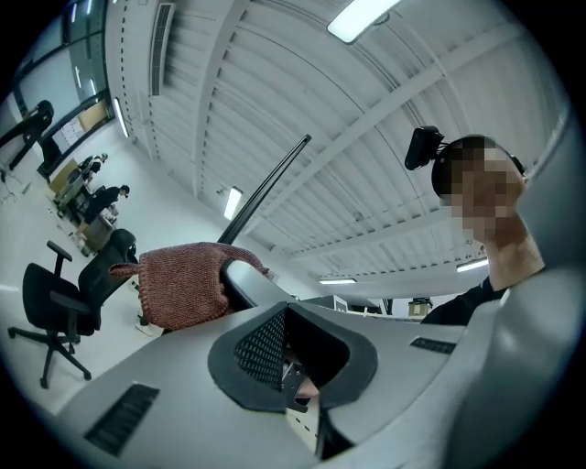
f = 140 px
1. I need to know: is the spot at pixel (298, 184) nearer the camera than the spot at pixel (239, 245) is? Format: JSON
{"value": true}
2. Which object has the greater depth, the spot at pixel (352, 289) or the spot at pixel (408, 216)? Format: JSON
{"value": "spot at pixel (352, 289)"}
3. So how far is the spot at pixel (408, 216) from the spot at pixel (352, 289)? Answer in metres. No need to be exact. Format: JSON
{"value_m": 3.1}
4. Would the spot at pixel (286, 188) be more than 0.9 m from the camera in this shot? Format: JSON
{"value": true}
